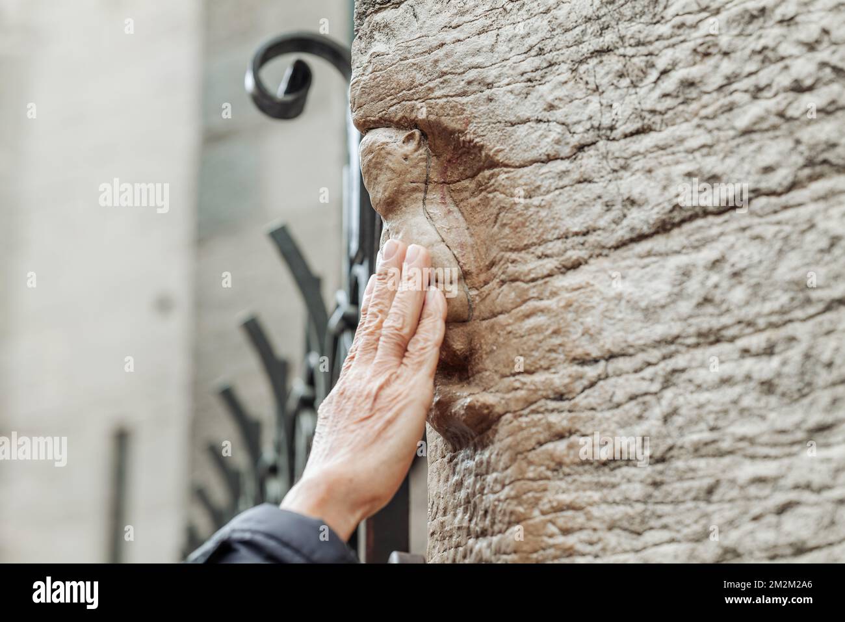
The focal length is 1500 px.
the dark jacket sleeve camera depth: 37.0 inches
